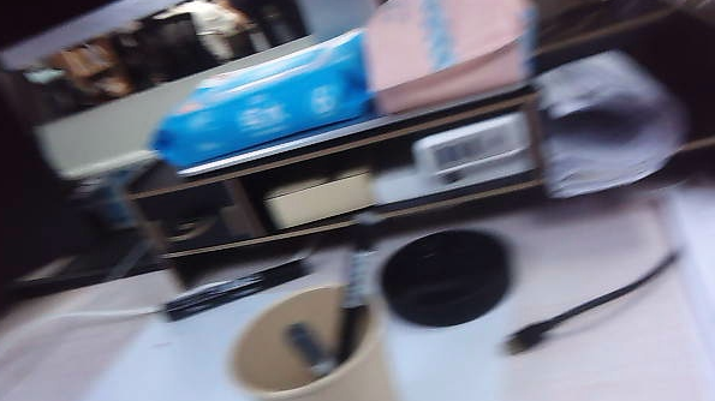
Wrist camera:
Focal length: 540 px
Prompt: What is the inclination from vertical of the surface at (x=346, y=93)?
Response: approximately 11°

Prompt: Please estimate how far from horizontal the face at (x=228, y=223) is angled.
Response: approximately 89°

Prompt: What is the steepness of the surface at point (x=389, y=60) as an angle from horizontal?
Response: approximately 45°

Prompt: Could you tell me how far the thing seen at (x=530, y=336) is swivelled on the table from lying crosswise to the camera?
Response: approximately 11°

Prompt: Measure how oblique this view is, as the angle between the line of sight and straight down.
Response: approximately 67°

